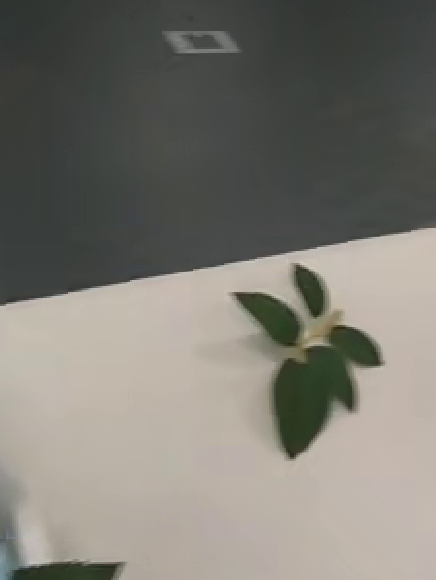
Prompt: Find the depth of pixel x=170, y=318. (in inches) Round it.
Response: 22

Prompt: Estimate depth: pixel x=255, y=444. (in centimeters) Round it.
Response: 49

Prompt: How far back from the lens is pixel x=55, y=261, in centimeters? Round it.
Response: 180

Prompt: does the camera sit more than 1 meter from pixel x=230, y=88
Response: Yes

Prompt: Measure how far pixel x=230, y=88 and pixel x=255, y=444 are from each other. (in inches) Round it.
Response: 83

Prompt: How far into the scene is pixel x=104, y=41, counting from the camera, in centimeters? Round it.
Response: 259

